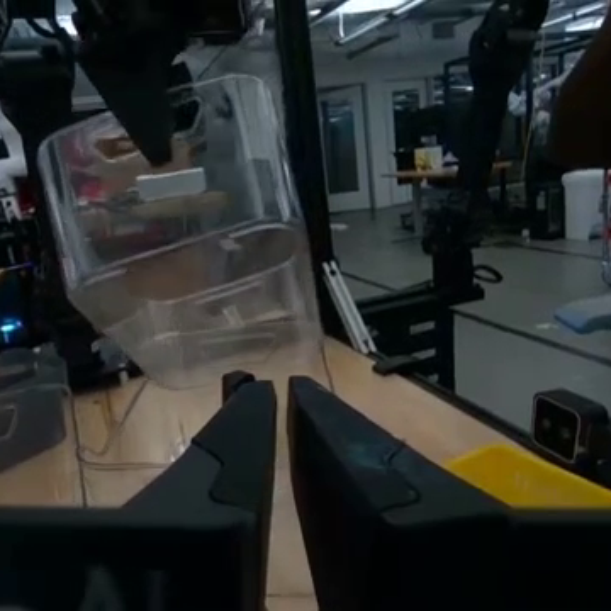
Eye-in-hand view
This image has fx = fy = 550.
forward distance from fingertips along the approach axis to the basket at (518, 477) ... 0.200 m
the basket at (518, 477) side-to-side offset from the fingertips ... Right by 0.170 m
